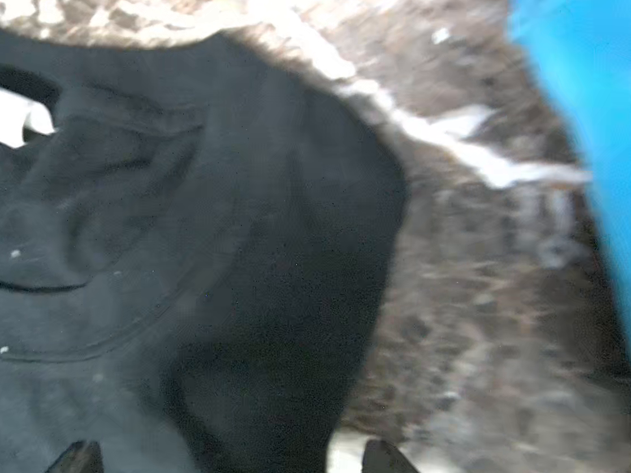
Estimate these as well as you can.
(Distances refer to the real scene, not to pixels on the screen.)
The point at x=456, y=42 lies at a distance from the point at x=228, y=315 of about 101 mm.
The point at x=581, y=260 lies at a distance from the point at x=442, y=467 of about 68 mm.
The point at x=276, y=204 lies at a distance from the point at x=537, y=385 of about 89 mm.
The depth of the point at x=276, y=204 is 119 mm.
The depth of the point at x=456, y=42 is 123 mm.
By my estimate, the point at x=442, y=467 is 126 mm from the camera.
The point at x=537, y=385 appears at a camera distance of 127 mm.
